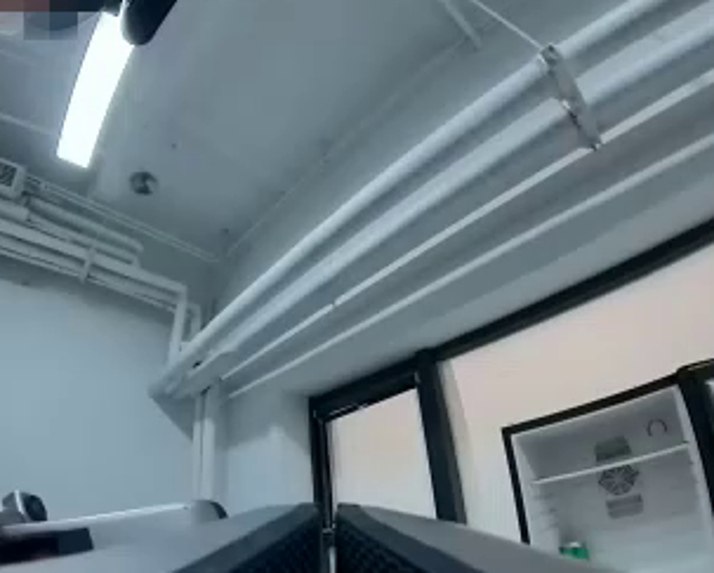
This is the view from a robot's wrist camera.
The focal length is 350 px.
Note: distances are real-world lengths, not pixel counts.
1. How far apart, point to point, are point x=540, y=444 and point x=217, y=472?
approx. 2250 millimeters
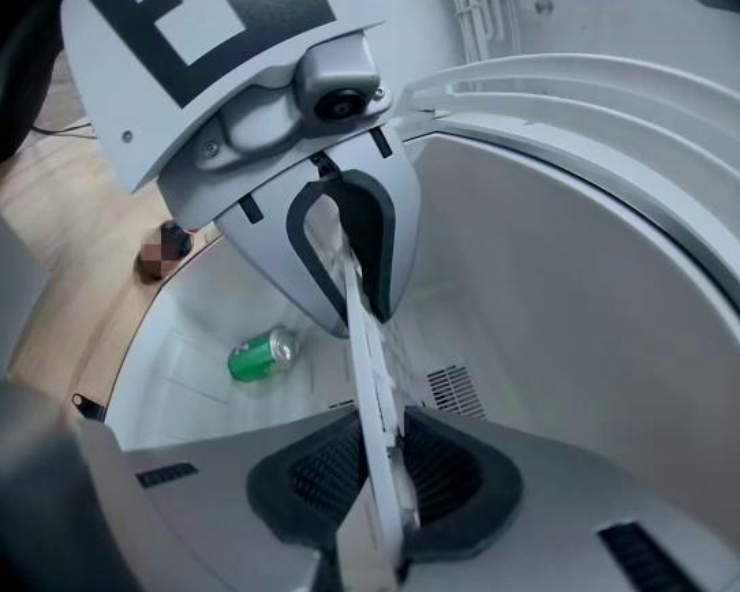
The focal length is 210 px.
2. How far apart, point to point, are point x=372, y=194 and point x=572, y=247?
approx. 95 millimeters
